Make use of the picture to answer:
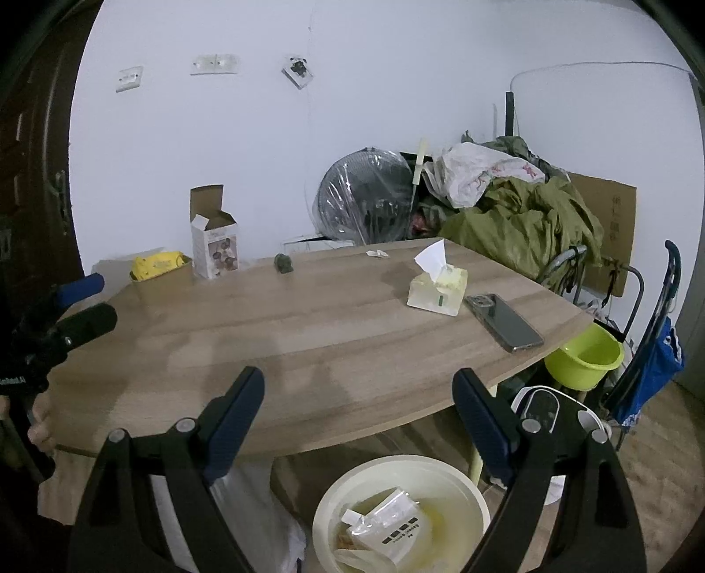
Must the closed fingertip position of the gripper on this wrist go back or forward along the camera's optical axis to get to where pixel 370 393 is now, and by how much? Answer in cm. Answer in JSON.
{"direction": "forward", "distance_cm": 16.7}

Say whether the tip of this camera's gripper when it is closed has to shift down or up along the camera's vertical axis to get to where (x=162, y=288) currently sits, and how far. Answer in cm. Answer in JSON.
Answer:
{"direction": "up", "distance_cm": 4.7}

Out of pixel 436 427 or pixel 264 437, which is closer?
pixel 264 437

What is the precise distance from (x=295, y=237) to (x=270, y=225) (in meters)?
0.12

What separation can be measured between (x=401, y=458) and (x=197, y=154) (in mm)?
955

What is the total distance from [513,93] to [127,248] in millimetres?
2167

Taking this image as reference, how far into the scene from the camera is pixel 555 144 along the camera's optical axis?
1.28 meters

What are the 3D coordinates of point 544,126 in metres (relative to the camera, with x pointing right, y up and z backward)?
(1.339, 1.197, -1.295)

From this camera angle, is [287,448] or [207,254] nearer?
[287,448]

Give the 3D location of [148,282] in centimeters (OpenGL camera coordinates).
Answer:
(-45.3, 2.5, -45.8)

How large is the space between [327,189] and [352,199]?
108mm

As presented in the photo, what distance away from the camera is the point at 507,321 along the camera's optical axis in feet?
1.31

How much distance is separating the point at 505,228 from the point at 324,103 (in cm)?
78.4

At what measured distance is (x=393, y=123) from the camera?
1023 millimetres

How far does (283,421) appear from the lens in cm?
25.6

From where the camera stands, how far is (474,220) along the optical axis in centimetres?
77.5

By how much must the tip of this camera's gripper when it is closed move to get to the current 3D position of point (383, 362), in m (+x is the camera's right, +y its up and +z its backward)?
(0.033, -0.054, -0.215)

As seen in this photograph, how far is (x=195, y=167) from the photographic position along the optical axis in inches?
27.07

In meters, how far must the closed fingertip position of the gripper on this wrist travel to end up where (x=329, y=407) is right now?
0.17

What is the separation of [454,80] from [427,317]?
149.0 centimetres

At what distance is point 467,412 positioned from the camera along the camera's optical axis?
0.296 feet

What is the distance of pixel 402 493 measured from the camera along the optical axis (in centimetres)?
35.3

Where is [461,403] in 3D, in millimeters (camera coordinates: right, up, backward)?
(42, -44, -97)

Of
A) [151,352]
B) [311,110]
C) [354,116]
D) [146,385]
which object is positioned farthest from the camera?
[354,116]

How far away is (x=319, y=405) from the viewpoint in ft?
0.92

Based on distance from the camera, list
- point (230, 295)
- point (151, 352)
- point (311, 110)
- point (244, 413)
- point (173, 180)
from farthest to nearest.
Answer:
point (311, 110) → point (173, 180) → point (230, 295) → point (151, 352) → point (244, 413)

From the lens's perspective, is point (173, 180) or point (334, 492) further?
point (173, 180)
